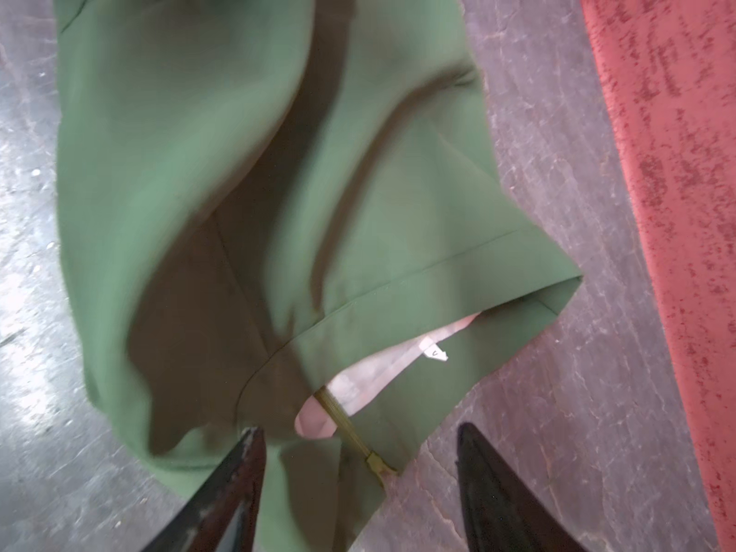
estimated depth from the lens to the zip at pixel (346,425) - 20.5 cm
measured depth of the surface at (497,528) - 7.4 cm
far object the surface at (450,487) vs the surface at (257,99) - the surface at (450,487)
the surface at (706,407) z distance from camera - 33.6 cm
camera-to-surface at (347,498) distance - 19.5 cm
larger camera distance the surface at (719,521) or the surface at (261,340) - the surface at (719,521)
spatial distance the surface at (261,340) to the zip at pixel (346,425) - 8.0 cm
